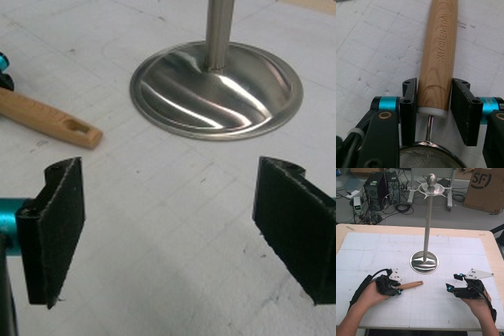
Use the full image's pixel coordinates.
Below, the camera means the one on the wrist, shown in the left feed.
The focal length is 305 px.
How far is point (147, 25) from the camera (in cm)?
35.8
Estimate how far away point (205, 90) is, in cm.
24.9
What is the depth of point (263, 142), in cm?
21.8
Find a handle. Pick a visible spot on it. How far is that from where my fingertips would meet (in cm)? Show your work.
Where the fingertips would meet: pixel (161, 191), depth ≈ 11.2 cm
Handle: pixel (41, 117), depth ≈ 23.4 cm
Ahead = object depth - fingertip depth = 23.4 - 11.2 = 12.2 cm
Right of the fingertips ≈ -8.3 cm
Down from the fingertips ≈ -4.8 cm
Distance = √(ahead² + right² + down²) = √(12.2² + (-8.3)² + (-4.8)²) = 15.5 cm
